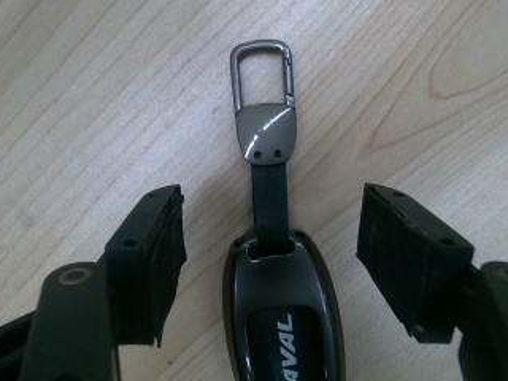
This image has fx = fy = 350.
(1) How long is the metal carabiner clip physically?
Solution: around 44 mm
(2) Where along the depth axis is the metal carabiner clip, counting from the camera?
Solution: Roughly 117 mm.
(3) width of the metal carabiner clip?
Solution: Maybe 21 mm.
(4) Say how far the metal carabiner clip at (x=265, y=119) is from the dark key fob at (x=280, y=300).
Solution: Approximately 61 mm.
